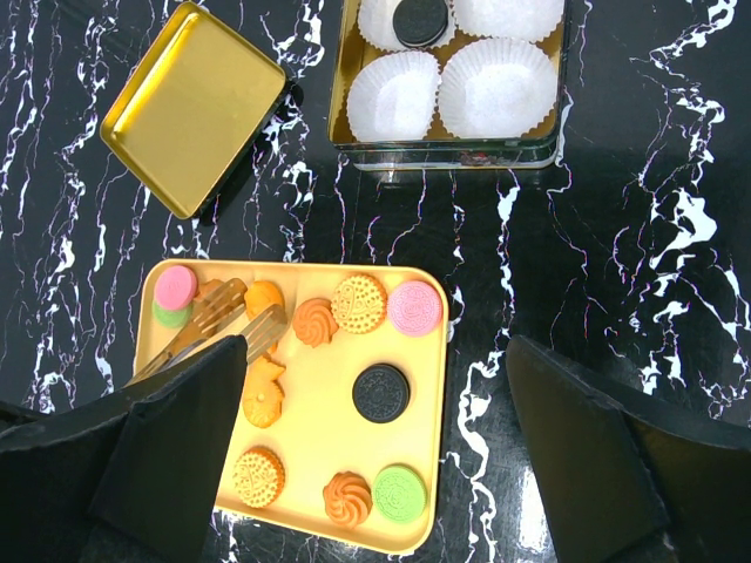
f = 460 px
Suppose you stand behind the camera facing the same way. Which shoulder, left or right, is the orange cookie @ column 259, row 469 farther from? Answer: right
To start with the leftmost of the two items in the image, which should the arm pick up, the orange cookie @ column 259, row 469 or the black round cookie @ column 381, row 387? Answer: the orange cookie
